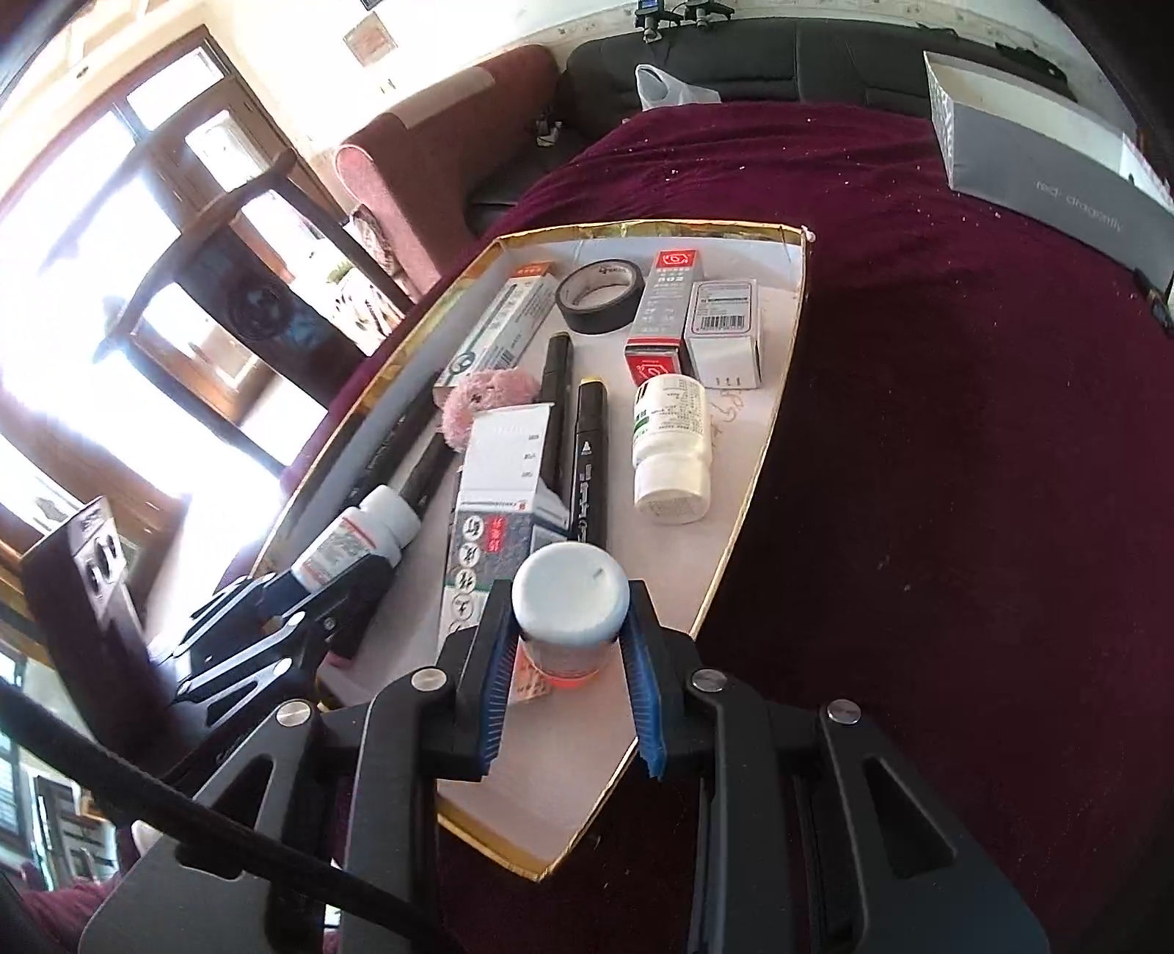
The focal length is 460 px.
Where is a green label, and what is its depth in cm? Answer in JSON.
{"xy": [672, 448], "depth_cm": 16.3}
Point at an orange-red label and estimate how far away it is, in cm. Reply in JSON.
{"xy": [569, 613], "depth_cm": 9.5}
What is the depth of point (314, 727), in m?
0.060
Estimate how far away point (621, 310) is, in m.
0.246
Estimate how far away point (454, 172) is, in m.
1.097
